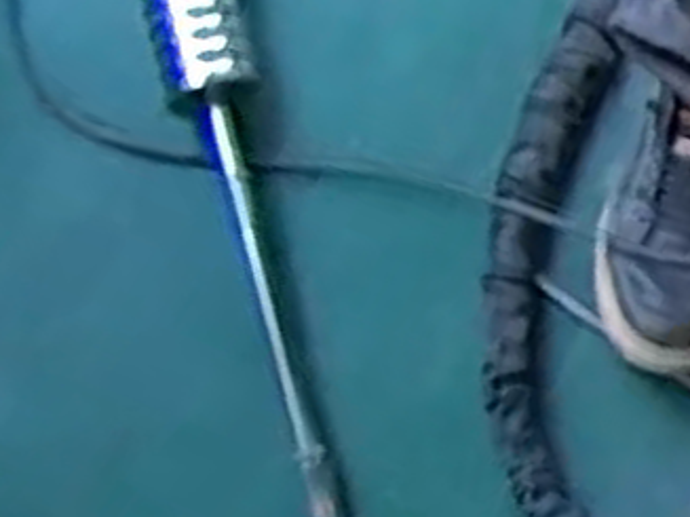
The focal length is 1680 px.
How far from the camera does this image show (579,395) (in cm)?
109.4

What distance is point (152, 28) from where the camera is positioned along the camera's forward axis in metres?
1.153

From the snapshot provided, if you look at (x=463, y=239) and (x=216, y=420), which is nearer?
(x=463, y=239)

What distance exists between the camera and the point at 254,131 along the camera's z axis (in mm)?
1165

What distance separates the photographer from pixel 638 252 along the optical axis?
3.560 ft

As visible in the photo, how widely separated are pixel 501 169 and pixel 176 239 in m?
0.255

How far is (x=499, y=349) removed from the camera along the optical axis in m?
1.104

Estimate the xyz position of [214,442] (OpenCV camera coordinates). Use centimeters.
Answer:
(-9.6, 13.6, 125.8)

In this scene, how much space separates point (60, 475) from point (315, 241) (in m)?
0.252

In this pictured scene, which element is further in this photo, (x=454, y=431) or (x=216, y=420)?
(x=216, y=420)

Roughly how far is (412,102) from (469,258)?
122mm

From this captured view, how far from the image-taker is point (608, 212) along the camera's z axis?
111.6 cm

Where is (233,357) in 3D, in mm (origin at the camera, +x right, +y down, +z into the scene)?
(-83, 74, 1266)

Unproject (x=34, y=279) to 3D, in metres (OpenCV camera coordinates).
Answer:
(-0.211, 0.014, 1.176)

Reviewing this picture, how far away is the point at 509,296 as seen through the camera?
1.106 metres

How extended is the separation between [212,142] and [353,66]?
0.116 metres

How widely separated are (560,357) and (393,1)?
29.4 cm

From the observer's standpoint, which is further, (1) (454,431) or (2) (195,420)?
(2) (195,420)

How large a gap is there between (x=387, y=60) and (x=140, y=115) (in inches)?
7.26

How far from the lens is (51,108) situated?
3.835 ft

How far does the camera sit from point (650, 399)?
109.4 cm
